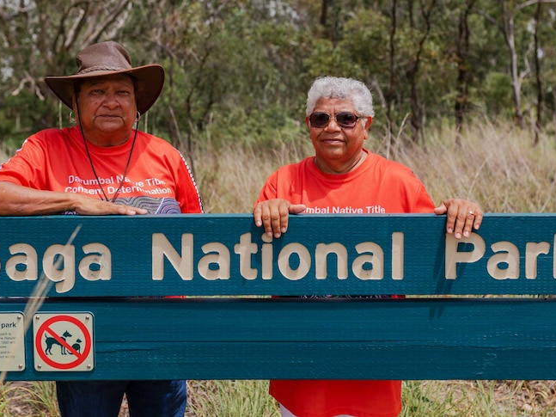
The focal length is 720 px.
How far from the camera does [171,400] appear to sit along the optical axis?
2498 mm

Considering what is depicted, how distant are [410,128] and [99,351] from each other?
7.77m

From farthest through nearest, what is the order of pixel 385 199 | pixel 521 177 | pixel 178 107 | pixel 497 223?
1. pixel 178 107
2. pixel 521 177
3. pixel 385 199
4. pixel 497 223

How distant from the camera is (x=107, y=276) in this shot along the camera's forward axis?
1.99 m

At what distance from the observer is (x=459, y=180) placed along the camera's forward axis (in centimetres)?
559

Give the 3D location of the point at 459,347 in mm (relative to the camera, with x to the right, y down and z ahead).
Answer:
(509, 391, 2032)

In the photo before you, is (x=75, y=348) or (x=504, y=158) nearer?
(x=75, y=348)

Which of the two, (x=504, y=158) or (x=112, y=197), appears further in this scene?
(x=504, y=158)

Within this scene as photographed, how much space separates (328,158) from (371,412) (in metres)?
0.82

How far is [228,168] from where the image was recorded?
6671 millimetres

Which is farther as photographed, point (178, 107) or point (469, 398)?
point (178, 107)

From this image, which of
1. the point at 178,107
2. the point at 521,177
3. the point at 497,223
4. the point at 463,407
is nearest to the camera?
the point at 497,223

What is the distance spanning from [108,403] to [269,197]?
0.86 m

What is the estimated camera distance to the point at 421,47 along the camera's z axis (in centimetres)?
1086

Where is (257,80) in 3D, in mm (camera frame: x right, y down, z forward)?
(-567, -3515, 19727)

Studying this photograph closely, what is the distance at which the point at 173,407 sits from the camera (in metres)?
2.52

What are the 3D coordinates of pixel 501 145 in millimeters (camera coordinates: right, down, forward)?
(2024, -569, 6565)

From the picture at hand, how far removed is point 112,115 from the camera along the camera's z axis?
2.45 metres

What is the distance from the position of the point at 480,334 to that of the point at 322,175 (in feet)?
2.39

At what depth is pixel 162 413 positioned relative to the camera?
2484 mm

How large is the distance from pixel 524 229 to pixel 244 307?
80 cm

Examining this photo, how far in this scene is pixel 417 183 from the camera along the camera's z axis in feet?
7.76

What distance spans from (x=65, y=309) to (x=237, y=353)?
0.50 m
